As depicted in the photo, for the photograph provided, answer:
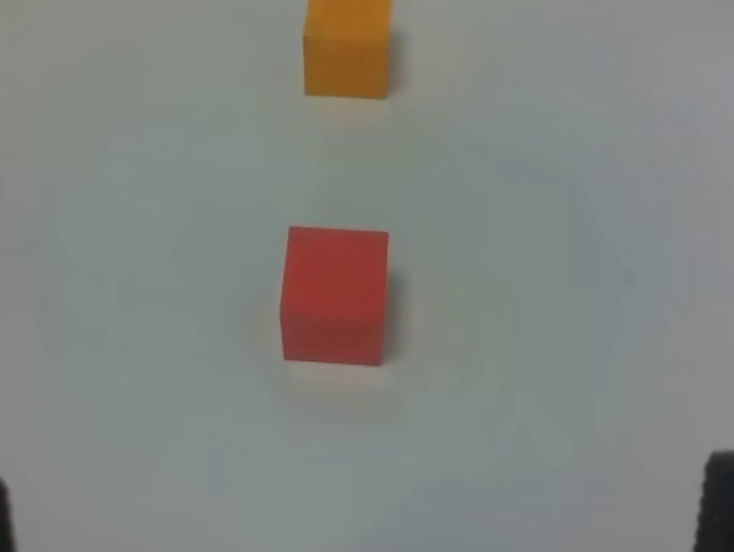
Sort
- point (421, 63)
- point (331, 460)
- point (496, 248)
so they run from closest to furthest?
point (331, 460) → point (496, 248) → point (421, 63)

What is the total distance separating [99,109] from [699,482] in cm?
31.7

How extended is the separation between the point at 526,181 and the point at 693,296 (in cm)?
8.9

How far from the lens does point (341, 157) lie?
46.3cm

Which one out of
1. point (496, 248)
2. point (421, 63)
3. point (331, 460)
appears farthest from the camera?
point (421, 63)

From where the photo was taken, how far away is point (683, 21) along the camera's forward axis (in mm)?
526

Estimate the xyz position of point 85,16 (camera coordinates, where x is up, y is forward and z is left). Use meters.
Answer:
(0.138, 0.511, 0.149)

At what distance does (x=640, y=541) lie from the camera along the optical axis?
36.3 cm

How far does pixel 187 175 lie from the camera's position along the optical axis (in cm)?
45.3

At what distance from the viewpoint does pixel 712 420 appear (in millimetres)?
393

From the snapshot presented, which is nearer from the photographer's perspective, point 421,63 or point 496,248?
point 496,248

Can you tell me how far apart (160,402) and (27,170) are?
141 mm

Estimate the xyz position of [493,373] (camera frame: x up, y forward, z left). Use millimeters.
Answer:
(-40, 400, -51)

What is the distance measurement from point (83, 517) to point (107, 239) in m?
0.129

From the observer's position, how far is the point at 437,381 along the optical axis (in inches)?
15.61

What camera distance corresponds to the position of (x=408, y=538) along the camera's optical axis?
1.179 feet

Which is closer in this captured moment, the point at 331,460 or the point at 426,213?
the point at 331,460

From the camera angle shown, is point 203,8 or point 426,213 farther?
point 203,8

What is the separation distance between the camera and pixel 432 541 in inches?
14.14

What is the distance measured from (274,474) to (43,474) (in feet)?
0.286

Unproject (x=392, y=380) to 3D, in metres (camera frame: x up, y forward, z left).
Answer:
(-0.042, 0.396, -0.010)

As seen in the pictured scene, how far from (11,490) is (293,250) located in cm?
13.9

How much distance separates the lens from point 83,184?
0.447 meters
